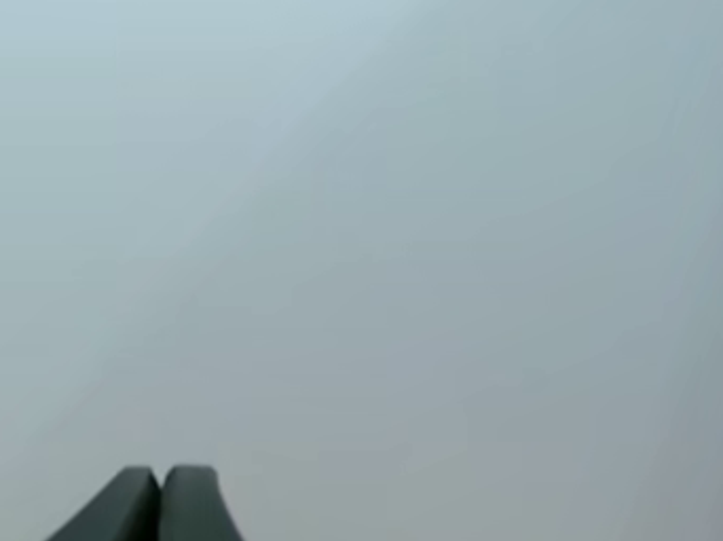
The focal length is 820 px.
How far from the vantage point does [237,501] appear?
0.449 m

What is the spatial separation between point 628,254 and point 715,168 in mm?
64

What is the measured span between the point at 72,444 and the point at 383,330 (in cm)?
18.3

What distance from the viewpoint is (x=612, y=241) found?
1.516ft

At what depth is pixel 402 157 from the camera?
449mm

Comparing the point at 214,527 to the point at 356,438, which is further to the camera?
the point at 356,438

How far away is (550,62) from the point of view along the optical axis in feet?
1.488

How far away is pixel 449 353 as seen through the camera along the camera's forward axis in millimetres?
457

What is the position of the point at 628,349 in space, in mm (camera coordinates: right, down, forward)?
(144, 44, 468)

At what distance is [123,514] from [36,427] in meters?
0.378

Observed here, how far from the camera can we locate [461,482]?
463 millimetres

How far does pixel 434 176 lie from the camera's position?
45.1 centimetres

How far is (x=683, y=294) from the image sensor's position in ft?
1.536

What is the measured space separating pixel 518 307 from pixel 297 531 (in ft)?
0.571

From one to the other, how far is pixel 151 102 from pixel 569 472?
307 mm

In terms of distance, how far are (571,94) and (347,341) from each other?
0.179 meters

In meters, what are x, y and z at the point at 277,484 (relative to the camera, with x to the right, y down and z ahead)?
(-0.047, 0.119, 0.451)

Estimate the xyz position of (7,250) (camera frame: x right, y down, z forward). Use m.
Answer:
(-0.193, -0.011, 0.427)

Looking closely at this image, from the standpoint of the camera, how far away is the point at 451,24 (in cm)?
44.9

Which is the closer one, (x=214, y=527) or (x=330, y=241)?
(x=214, y=527)

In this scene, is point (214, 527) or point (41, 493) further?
point (41, 493)
